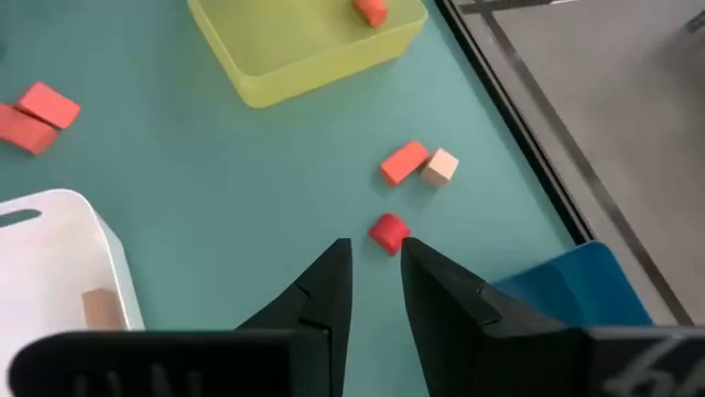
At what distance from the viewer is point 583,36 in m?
2.047

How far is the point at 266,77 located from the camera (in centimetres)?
37.3

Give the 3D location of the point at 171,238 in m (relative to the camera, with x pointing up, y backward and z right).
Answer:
(-0.040, -0.351, -0.176)

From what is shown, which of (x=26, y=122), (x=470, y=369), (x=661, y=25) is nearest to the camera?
(x=470, y=369)

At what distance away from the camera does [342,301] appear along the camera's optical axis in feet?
0.239

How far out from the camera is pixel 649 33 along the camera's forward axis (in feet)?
7.170

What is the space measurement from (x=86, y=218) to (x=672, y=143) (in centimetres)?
247.0

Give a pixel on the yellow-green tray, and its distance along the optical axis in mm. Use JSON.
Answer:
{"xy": [275, 76], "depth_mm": 379}

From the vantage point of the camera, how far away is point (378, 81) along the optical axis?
0.478m

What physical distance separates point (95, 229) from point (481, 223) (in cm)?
40.5

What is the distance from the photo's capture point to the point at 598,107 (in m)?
1.845

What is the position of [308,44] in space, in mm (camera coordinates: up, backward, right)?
(202, -473, -56)

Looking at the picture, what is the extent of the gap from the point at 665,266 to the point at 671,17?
5.863 feet

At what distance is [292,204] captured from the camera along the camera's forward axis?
39.0cm

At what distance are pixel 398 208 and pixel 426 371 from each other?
1.086 feet

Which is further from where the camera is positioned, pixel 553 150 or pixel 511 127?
pixel 553 150

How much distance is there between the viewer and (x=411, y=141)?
0.434 metres

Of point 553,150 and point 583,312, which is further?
point 553,150
